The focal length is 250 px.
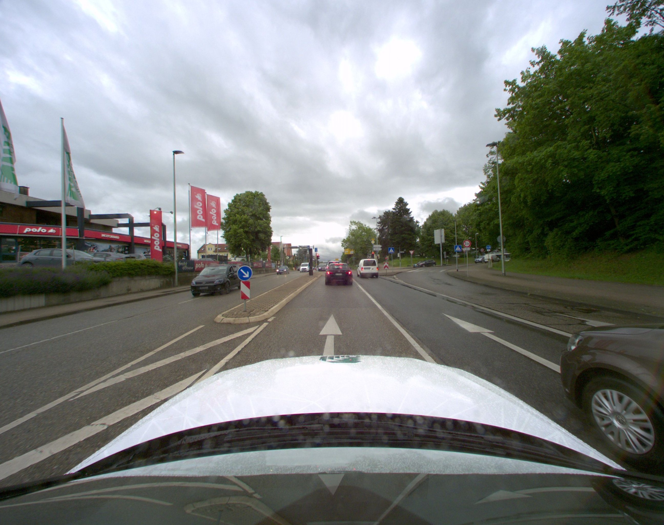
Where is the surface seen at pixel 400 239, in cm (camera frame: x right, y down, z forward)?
(1863, -621, 7321)

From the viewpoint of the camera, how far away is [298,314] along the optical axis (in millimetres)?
7145

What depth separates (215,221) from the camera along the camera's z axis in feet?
86.5

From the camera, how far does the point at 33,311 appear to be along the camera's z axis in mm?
9212

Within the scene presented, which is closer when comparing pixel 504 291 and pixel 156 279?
pixel 504 291

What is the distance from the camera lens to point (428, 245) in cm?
6819

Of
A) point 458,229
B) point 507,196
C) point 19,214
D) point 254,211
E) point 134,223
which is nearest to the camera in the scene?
point 507,196

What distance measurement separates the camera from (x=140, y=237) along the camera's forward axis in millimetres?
37450

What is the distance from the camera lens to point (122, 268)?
14.2 metres

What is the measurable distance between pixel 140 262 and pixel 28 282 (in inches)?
245

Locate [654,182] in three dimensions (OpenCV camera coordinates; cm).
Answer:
(1700, -416, 1328)

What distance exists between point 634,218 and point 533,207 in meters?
7.65

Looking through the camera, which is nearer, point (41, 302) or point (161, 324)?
point (161, 324)

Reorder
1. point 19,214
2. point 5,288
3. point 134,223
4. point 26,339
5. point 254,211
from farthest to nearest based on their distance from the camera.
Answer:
point 254,211 > point 134,223 > point 19,214 > point 5,288 > point 26,339

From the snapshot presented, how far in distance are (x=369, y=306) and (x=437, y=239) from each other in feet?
167

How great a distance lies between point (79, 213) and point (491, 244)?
5437cm

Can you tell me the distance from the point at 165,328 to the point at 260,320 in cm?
222

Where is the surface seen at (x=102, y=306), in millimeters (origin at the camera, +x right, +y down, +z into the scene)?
(-9987, 1899, 10610)

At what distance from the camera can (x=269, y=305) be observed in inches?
312

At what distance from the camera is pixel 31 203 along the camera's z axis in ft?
91.9

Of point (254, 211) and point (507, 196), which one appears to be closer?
point (507, 196)

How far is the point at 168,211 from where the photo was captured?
64.2ft

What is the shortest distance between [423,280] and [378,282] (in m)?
4.10
